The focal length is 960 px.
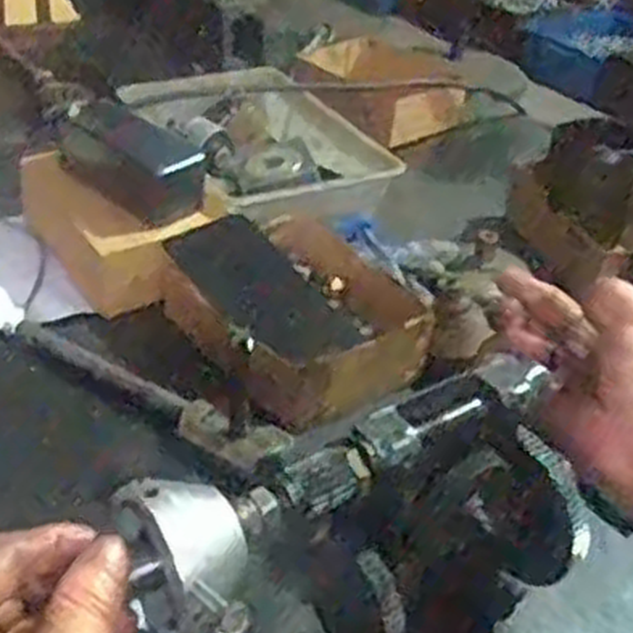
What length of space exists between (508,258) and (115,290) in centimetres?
31.3

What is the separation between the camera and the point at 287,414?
644 mm

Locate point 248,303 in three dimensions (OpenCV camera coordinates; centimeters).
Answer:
(-5.2, -1.0, 72.8)

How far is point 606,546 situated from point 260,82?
54.9cm

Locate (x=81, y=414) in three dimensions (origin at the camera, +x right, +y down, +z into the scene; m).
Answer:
(-0.158, 0.066, 0.641)

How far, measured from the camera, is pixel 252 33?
105.7 cm

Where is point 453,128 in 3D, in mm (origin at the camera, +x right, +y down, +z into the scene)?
(145, -201, 1022)

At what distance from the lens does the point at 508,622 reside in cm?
52.7

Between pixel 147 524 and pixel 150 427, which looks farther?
pixel 150 427

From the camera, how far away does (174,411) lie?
0.618 metres

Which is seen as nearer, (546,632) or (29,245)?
(546,632)

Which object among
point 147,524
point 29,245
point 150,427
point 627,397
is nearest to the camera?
point 147,524

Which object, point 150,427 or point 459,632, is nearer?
point 459,632

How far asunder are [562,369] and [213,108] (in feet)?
1.657

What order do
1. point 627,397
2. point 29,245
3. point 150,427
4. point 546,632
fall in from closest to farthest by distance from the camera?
point 627,397 → point 546,632 → point 150,427 → point 29,245

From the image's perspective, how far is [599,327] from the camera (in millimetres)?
496

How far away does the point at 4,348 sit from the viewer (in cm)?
67.9

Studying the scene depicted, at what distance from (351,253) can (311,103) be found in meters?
0.236

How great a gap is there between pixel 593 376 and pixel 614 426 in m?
0.026

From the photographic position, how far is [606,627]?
0.546 m

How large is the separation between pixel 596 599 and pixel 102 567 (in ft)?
1.101

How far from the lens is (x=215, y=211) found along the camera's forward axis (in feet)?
2.504

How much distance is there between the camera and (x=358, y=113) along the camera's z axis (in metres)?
1.005
